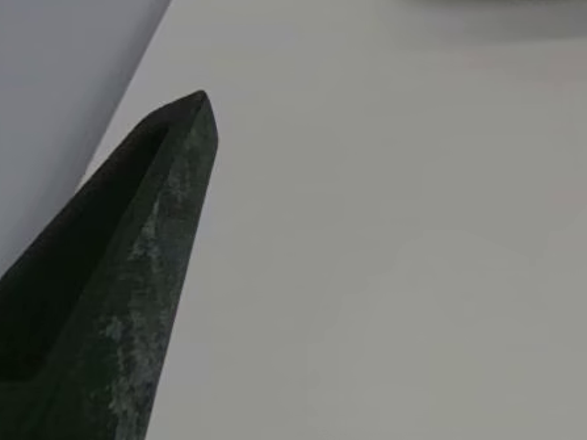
Is the camera closer to point (582, 290) than to point (311, 255)? True or false?
True
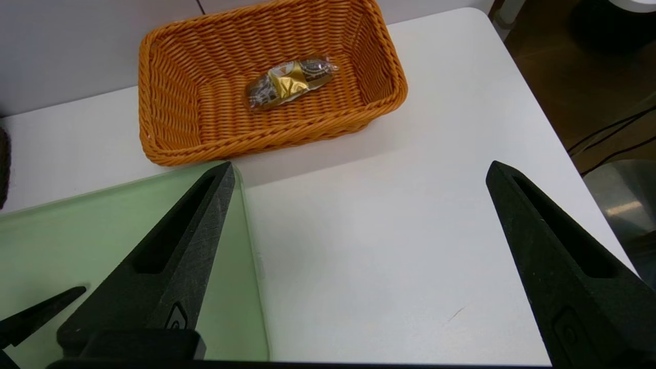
Is the camera closer to point (593, 299) than to point (91, 32)? True or false?
True
